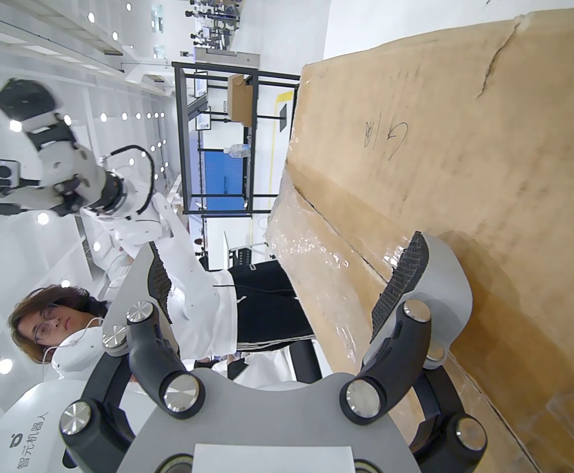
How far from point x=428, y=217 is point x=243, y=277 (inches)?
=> ~31.7 inches
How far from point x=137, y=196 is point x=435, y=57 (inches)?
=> ~15.8 inches
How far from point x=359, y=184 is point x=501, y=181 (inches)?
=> ~3.3 inches
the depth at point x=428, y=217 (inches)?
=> ~4.2 inches
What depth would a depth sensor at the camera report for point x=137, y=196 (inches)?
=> ~14.5 inches
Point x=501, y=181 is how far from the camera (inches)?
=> ~3.0 inches
